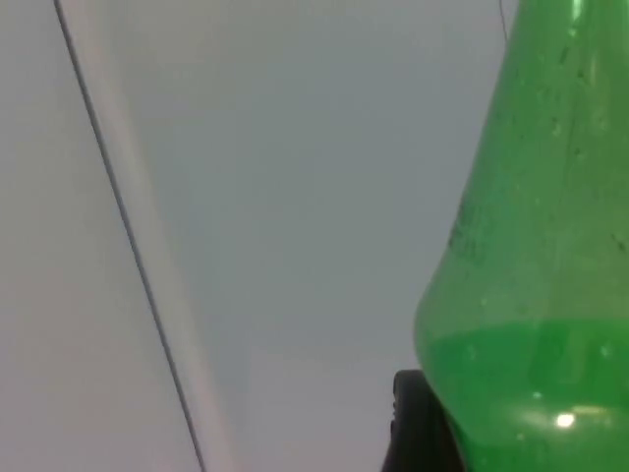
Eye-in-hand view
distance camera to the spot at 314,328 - 38.8 cm.
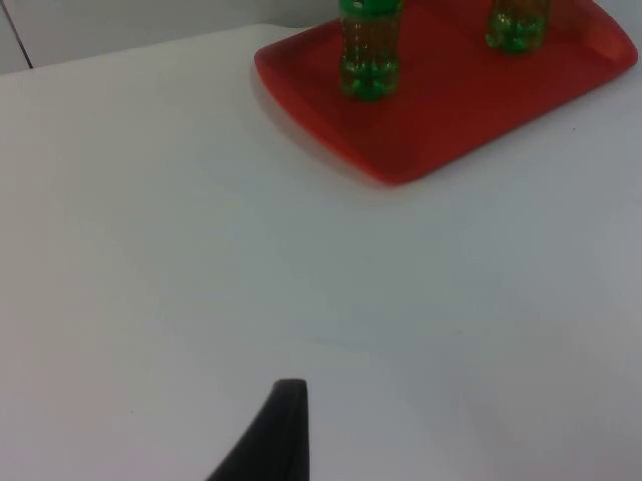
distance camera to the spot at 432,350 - 45.3 cm.
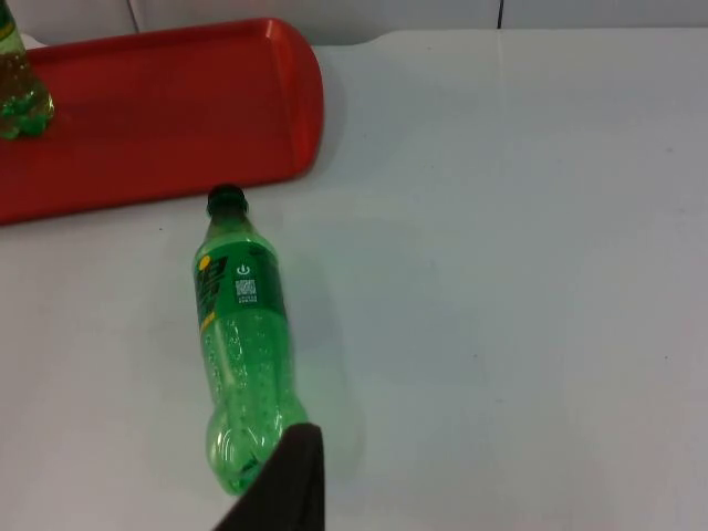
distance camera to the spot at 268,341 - 41.4 cm.
